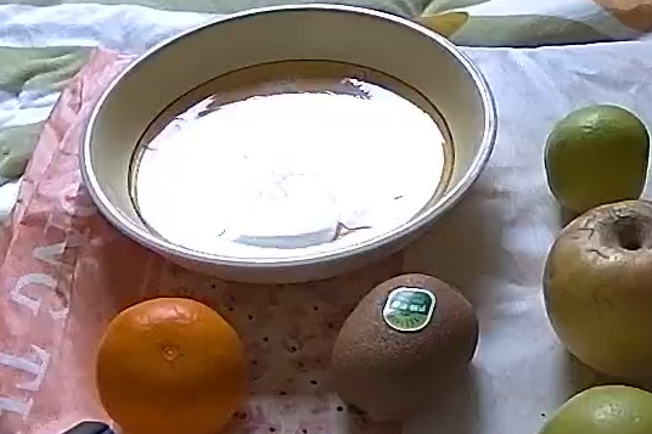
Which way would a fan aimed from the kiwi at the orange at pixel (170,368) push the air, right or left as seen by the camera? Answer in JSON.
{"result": "left"}
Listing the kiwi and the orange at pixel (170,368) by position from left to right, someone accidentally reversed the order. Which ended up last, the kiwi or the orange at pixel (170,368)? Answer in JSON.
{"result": "the orange"}
